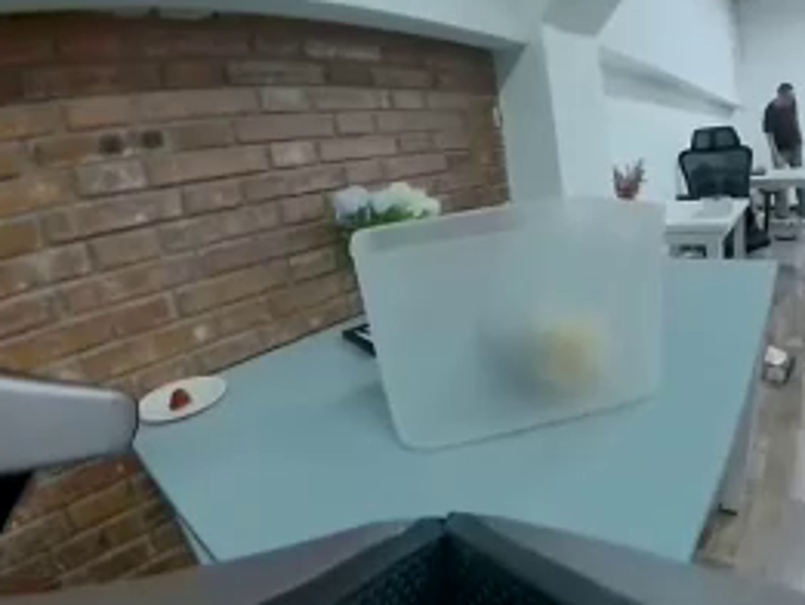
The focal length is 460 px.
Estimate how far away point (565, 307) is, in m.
0.481
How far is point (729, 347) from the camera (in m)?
0.627
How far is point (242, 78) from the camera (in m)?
0.815
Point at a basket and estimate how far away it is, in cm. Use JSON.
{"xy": [513, 316], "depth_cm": 47.2}
